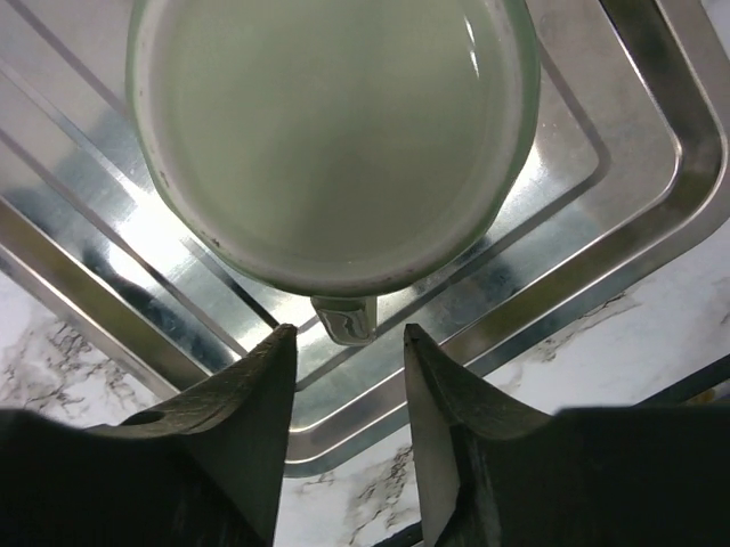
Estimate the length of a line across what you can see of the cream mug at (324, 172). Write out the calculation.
True span ≈ 7.2 cm
Opposite edges: (151, 172), (518, 172)
Apparent span = 518 - 151 = 367 px
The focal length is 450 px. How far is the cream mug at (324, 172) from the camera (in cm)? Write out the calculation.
Depth = focal length · true span / apparent span = 450 · 7.2 / 367 = 8.8 cm
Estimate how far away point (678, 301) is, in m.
0.19
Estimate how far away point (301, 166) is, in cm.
8.7
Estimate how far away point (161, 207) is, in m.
0.18
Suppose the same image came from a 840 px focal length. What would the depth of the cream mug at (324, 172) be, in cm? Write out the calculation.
Depth = focal length · true span / apparent span = 840 · 7.2 / 367 = 16.5 cm
